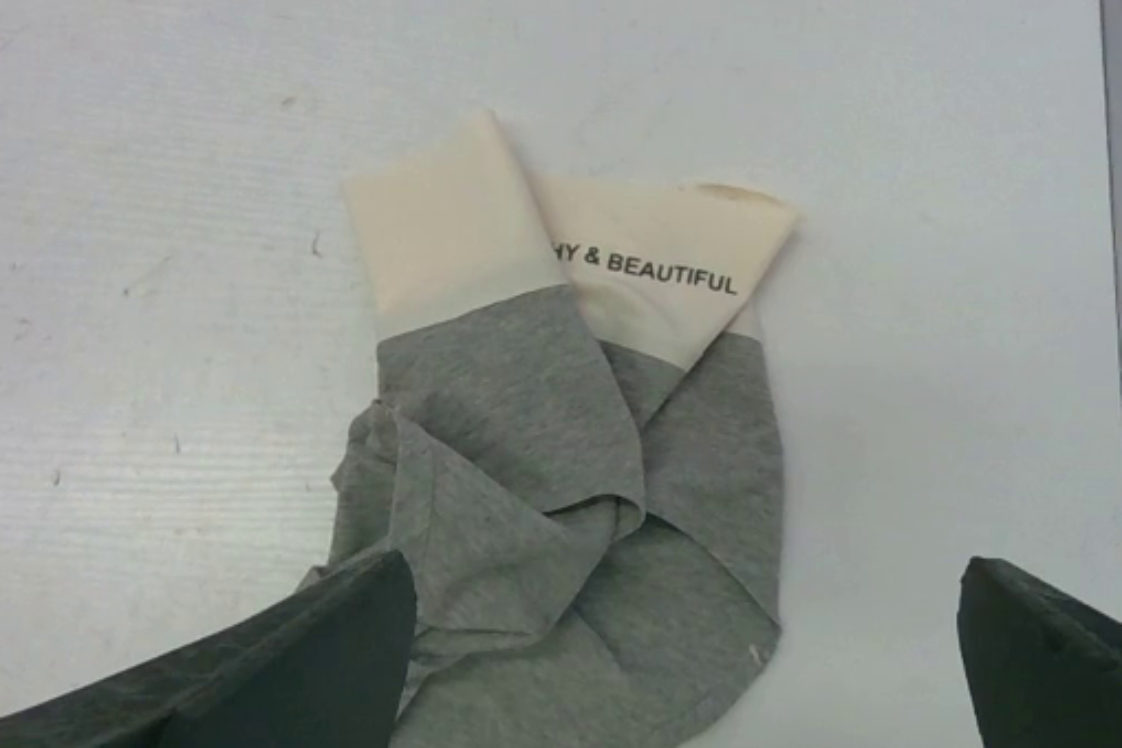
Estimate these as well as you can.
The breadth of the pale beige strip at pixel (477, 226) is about 6.7 cm.
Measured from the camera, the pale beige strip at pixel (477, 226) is 34.1 cm away.
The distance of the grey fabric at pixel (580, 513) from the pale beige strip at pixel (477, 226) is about 11.2 cm.
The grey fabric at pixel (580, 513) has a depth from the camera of 31.3 cm.
